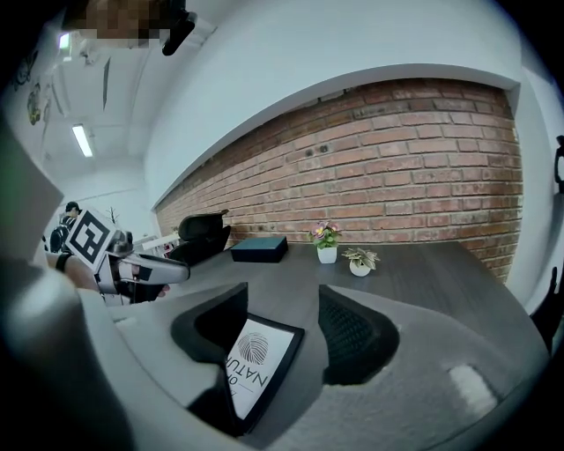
In the actual world, the point at x=311, y=169 is how far from the point at x=340, y=196? In cm, please. Tell me briefly.
Just about 18.0 centimeters.
what's the gap in depth from the point at x=338, y=203 to the point at x=279, y=233
In cm, please. Tell me briefly.
It's 20.6 centimeters deeper.
camera to the point at x=311, y=169 distance pls
In cm, please. Tell me briefly.
Depth: 58.0 centimeters.
Of the two, the point at x=167, y=147 and the point at x=354, y=223, which one is farther back? Tell me briefly.
The point at x=167, y=147, it's more distant.
is the camera less than 90 centimeters away from the point at x=340, y=196
Yep
Estimate how far from the lens the point at x=303, y=296 is. In cm, please. Tell me briefly.
The camera is 32.2 centimeters from the point at x=303, y=296.
What is the direct line distance between the point at x=167, y=147 and the point at x=338, y=203? In cm, please. Tell me briefly.
About 184.0 centimeters apart.
